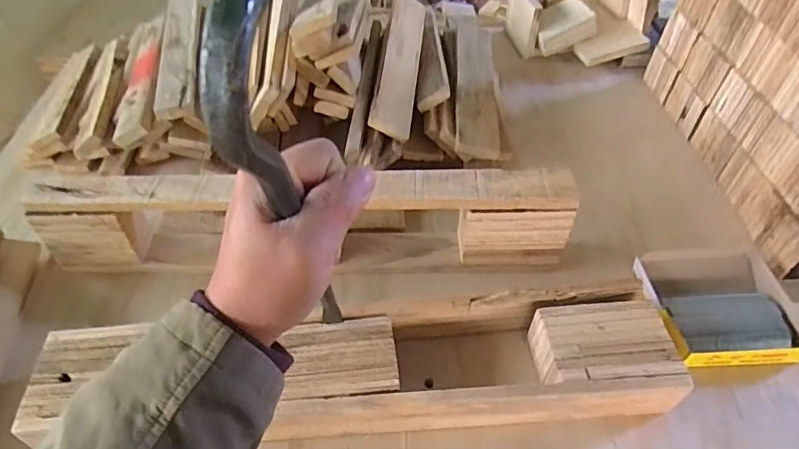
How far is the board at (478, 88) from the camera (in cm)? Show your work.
Endpoints: (476, 18), (476, 159)
True span ~ 22.7 cm
Apparent span = 159 - 18 = 141 px
Focal length ~ 510 px
Depth = focal length * true span / apparent span = 510 * 22.7 / 141 = 82.1 cm
